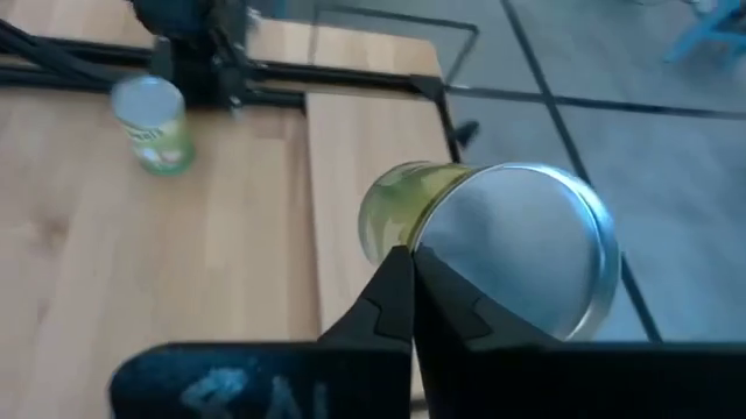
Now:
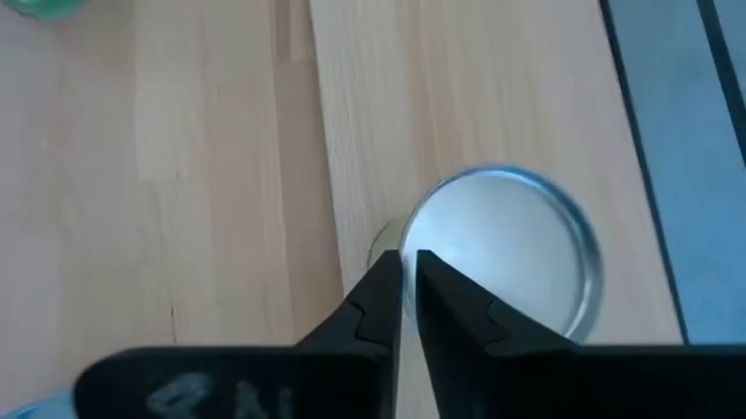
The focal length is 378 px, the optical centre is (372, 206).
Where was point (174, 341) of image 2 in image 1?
hidden
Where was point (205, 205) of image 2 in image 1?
[241, 283]
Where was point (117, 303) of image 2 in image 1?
[182, 339]
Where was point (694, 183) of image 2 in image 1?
hidden
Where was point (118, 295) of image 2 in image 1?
[183, 334]
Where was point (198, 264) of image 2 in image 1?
[234, 318]
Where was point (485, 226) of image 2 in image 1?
hidden
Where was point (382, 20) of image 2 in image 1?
[350, 191]
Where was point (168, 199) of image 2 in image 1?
[219, 278]
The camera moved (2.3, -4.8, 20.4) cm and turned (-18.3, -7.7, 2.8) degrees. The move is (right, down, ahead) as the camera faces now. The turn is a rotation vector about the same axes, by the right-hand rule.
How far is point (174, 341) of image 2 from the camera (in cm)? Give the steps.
Match in image 1: hidden, so can't triangulate
Depth by eye: about 23.6 cm
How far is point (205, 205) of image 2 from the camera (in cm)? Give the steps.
Match in image 1: (241, 283)
Lens distortion: small
Corrected for the turn = (241, 283) rotated by (18.3, 7.7, -2.8) degrees = (298, 165)
Parallax in x = 298 - 205 = 93 px
Pixels from centre = 298 - 372 = -74 px
Depth = (focal length * move right - pixels from centre * move ahead) / parallax = (378 * 2.3 - (-74) * 20.4) / 93 = (869.4 - (-1509.6)) / 93 = 2379 / 93 = 25.6 cm
